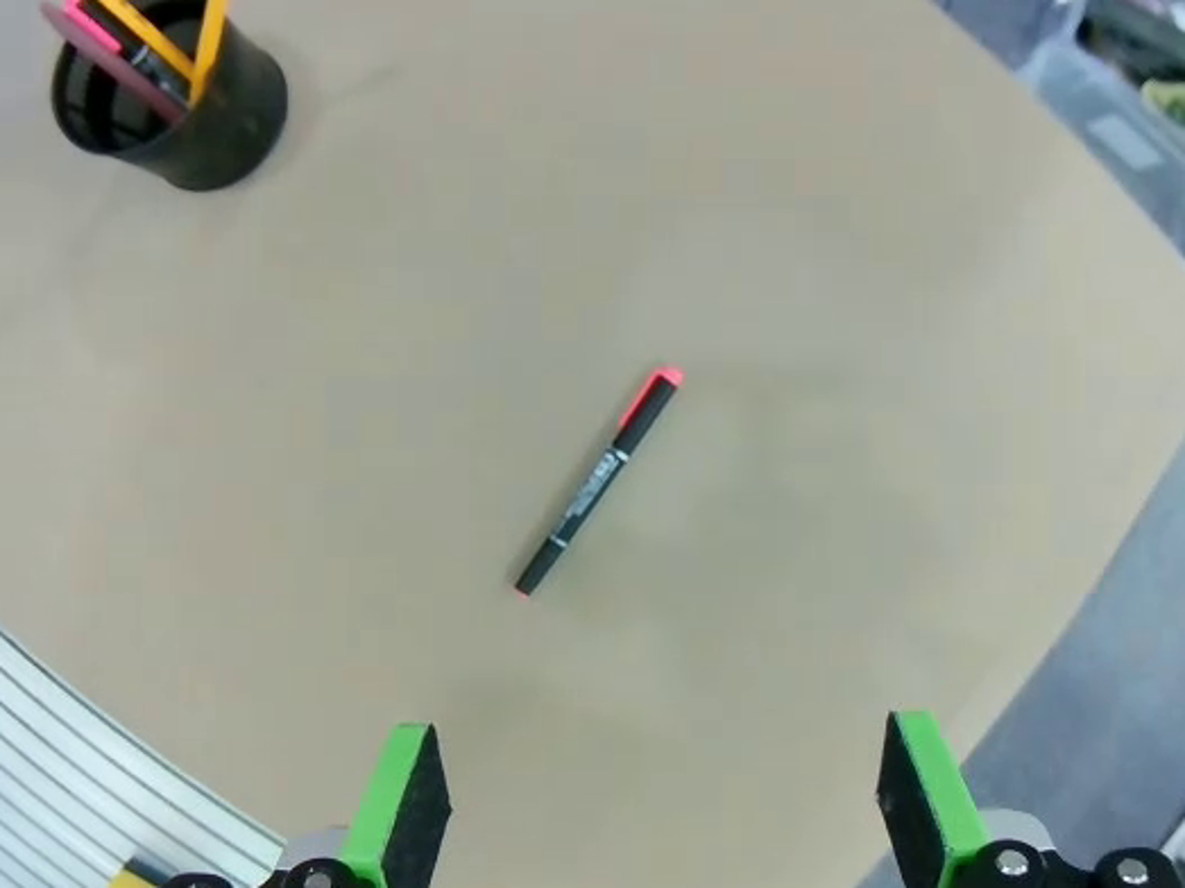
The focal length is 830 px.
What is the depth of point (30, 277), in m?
0.347
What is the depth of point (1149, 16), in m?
1.065
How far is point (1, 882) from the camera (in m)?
0.541
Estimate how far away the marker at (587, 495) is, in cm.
40.6
